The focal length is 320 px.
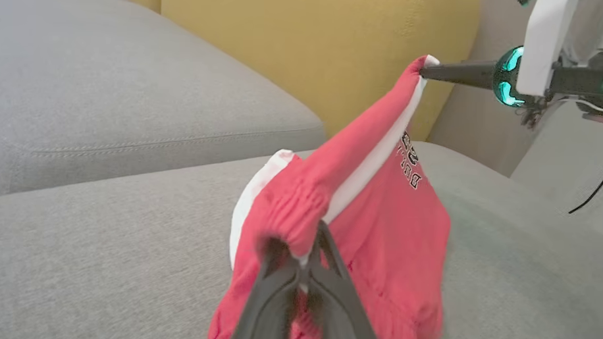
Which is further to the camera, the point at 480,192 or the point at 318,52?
the point at 318,52

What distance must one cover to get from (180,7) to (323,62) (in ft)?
2.48

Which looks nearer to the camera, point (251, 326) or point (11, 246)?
point (251, 326)

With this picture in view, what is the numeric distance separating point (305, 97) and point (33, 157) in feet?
1.79

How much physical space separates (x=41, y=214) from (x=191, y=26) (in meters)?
1.08

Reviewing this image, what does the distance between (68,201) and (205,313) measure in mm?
155

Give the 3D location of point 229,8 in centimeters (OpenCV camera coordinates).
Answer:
(-20.7, -46.1, 97.5)

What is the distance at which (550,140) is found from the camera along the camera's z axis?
89.9 cm

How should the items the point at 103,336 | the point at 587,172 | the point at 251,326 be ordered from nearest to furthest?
the point at 251,326 → the point at 103,336 → the point at 587,172

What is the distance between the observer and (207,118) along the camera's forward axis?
19.96 inches

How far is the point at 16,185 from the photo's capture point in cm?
35.4

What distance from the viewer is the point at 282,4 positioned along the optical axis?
0.81 m

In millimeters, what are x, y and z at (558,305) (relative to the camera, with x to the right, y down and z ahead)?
(232, 122, 269)

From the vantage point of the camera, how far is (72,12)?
31.29 inches

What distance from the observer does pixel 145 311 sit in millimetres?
170

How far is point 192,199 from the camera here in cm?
27.7

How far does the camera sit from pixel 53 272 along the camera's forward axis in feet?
0.59

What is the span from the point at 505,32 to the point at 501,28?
0.01 metres

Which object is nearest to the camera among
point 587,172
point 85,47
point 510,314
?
point 510,314

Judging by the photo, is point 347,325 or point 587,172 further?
point 587,172

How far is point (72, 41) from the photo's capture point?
61.0cm

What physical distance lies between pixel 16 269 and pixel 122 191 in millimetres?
103

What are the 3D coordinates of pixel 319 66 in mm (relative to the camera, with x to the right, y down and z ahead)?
(41, -227, 740)
